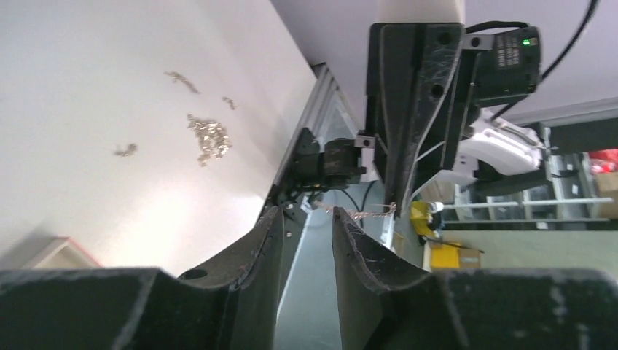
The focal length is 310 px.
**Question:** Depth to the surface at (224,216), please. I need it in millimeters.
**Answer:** 482 mm.

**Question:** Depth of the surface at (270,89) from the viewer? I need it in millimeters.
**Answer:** 608 mm.

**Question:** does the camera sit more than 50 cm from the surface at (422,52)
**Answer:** No.

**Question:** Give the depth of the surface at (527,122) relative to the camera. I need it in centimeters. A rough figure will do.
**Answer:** 75 cm.

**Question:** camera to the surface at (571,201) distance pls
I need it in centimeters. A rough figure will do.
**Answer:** 349 cm.

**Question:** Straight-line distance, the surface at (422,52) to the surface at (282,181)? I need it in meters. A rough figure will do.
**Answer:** 0.43 m.

